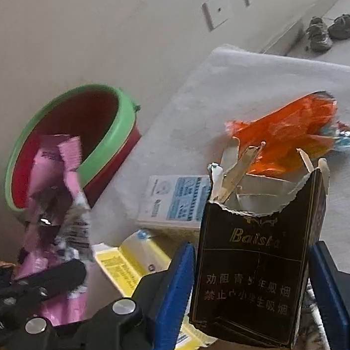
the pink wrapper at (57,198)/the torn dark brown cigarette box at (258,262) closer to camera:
torn dark brown cigarette box
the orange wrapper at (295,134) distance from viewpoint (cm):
24
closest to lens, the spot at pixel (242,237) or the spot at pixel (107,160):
spot at pixel (242,237)
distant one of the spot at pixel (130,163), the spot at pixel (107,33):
spot at pixel (107,33)
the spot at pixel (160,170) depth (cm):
34
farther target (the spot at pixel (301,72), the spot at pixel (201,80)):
spot at pixel (201,80)
